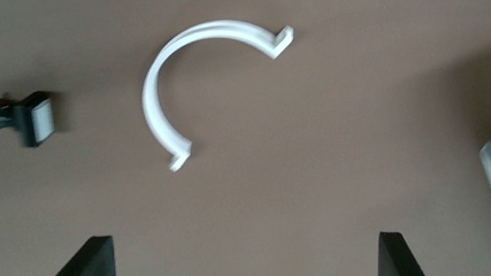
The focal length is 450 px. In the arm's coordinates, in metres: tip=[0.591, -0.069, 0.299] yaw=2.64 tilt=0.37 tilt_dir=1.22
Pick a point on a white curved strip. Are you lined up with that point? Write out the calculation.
White curved strip: pixel (242, 31)
Spot straight below the gripper: (246, 2)
Gap right in the picture ≈ -0.006 m
Gap up in the picture ≈ -0.027 m
Picture right, in the arm's axes = (cos(yaw), sin(yaw)) = (cos(2.64), sin(2.64)) = (-0.877, 0.481)
Picture up, in the arm's axes = (-sin(yaw), cos(yaw)) = (-0.481, -0.877)
Move = gap right · picture right + gap up · picture up = -0.006 · (-0.877, 0.481) + (-0.027) · (-0.481, -0.877) = (0.018, 0.021) m
Target = tip + move = (0.591, -0.069) + (0.018, 0.021) = (0.609, -0.048) m
Distance to move = √(0.018² + 0.021²) = 0.028 m
Lined up (within 0.02 m)? 0.028 ≥ 0.02, so no
